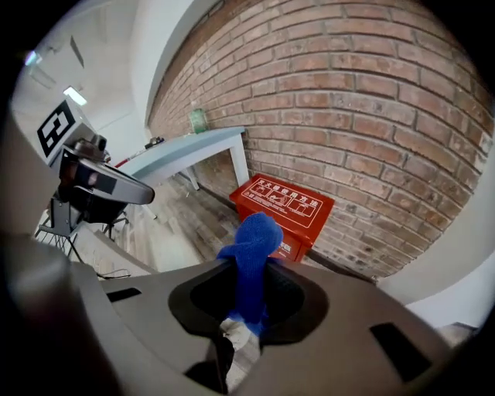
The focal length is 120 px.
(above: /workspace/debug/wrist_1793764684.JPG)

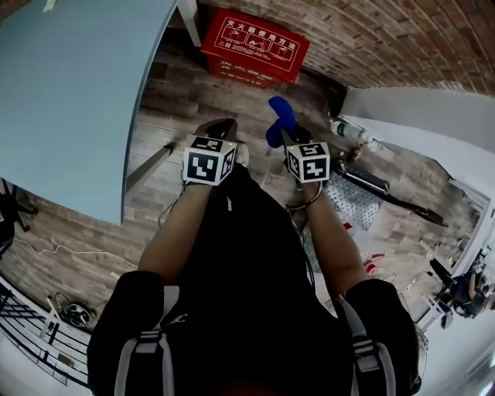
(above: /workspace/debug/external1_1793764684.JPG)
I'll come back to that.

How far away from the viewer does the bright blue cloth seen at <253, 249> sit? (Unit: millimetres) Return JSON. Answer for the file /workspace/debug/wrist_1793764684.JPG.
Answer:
{"result_mm": 89}
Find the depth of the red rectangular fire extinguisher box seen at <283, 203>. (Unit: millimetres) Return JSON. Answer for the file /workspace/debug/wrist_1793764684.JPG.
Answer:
{"result_mm": 395}
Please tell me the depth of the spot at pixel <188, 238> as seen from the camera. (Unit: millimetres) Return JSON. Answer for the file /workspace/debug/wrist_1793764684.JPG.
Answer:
{"result_mm": 1017}
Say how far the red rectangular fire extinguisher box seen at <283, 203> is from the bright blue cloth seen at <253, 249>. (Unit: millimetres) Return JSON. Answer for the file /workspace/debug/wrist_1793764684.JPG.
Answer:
{"result_mm": 328}
